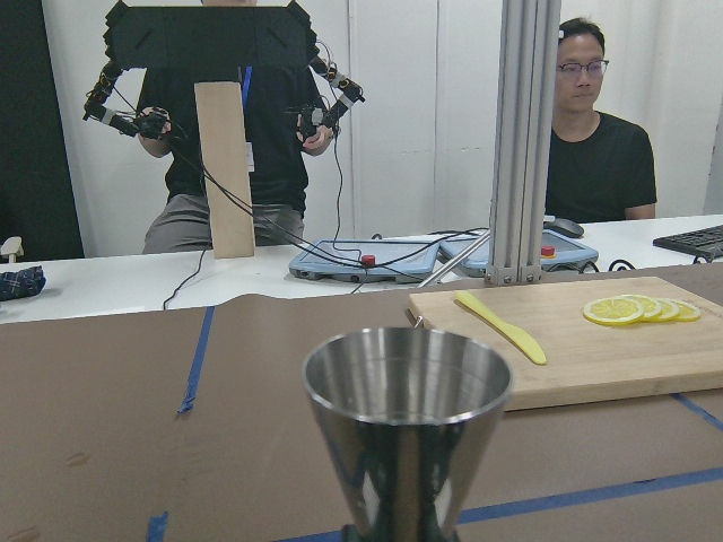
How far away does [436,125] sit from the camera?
257.4 centimetres

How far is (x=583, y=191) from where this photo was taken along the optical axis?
167.3cm

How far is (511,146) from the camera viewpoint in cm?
64.0

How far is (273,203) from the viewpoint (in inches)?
62.58

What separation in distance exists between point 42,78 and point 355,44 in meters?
1.304

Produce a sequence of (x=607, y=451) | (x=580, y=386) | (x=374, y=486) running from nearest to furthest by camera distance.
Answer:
1. (x=374, y=486)
2. (x=607, y=451)
3. (x=580, y=386)

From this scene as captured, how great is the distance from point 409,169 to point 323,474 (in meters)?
2.366

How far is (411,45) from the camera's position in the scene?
7.996 ft

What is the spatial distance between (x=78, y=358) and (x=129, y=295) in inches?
20.18

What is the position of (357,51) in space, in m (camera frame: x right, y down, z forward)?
(-0.021, -1.019, 2.403)

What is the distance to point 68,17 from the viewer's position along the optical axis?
6.910 feet

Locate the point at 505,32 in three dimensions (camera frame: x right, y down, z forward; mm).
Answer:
(167, -283, 613)

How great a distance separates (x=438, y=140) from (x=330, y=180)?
572mm

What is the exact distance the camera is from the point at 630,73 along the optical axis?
2.453 metres

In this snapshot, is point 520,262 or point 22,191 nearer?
point 520,262

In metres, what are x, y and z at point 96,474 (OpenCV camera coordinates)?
(-0.183, 0.138, 0.361)

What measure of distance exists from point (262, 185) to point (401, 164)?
1165 millimetres

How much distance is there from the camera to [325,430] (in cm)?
11.8

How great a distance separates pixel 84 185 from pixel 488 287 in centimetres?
217.6

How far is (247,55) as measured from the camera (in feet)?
3.700

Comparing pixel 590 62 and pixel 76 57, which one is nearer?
pixel 590 62

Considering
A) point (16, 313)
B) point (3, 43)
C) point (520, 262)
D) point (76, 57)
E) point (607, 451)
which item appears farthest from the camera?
point (76, 57)
